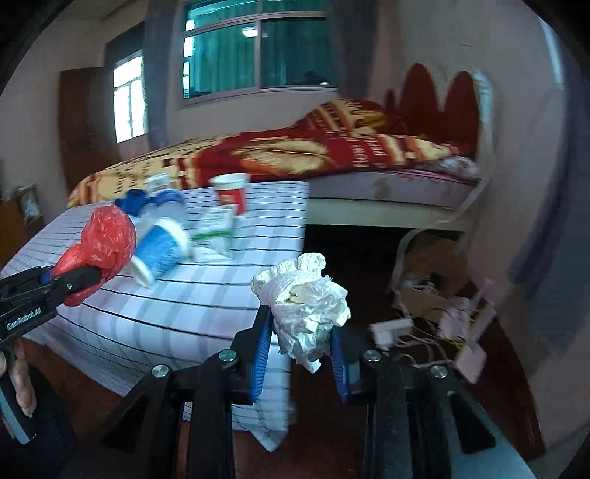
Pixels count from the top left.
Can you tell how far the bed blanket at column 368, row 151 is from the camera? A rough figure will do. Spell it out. six hundred thirty-nine millimetres
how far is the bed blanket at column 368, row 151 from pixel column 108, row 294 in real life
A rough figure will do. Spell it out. seven hundred forty-seven millimetres
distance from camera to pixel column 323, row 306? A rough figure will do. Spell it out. one hundred nine millimetres
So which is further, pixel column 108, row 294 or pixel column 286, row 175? pixel column 286, row 175
